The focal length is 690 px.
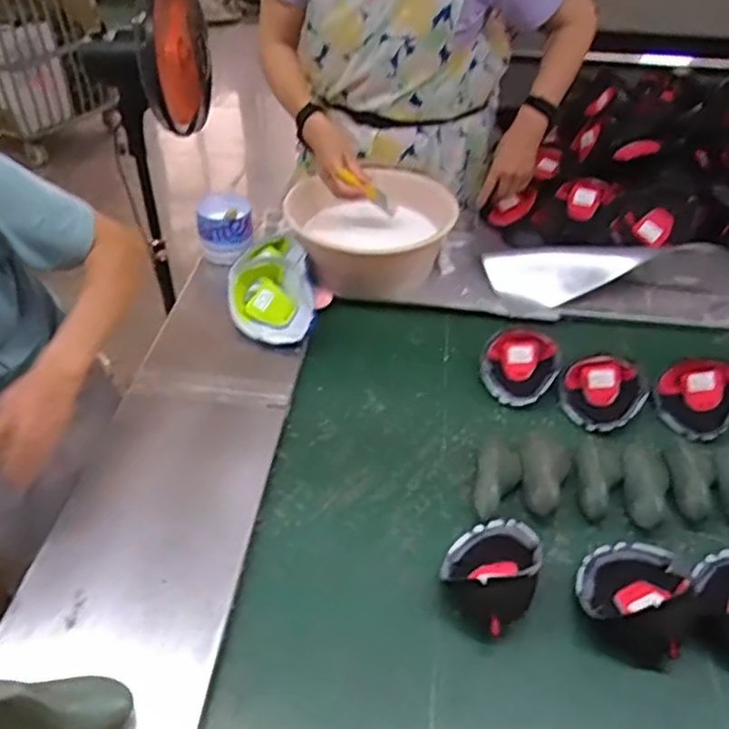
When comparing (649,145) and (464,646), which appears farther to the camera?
(649,145)

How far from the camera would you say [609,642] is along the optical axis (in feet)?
2.55

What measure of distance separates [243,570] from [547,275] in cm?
75.3

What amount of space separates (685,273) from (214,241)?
2.809ft

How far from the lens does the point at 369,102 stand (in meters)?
1.21

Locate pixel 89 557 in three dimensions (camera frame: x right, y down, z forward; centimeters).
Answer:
(-32.2, 22.5, 80.5)

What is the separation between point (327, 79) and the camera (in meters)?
1.21

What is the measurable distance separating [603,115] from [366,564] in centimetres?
99.1

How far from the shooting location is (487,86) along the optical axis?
1.25 m

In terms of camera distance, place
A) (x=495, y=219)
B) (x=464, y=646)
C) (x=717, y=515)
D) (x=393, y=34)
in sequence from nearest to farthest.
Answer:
(x=464, y=646) → (x=717, y=515) → (x=393, y=34) → (x=495, y=219)

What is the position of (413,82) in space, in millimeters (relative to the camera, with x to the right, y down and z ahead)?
(83, -482, 1178)

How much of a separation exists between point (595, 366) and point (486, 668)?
20.07 inches

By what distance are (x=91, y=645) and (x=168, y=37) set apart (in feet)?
3.79

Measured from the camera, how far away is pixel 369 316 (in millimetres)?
1204

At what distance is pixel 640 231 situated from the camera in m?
1.26

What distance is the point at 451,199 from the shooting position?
1.29 metres

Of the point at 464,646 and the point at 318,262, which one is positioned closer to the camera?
the point at 464,646

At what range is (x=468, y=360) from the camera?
1.15 metres

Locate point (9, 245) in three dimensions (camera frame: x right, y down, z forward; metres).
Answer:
(-0.470, -0.158, 0.911)

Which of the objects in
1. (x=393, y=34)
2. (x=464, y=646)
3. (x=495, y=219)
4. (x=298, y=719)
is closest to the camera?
(x=298, y=719)

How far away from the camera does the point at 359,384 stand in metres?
1.10

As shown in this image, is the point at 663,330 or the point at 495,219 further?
the point at 495,219

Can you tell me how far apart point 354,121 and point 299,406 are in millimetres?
548
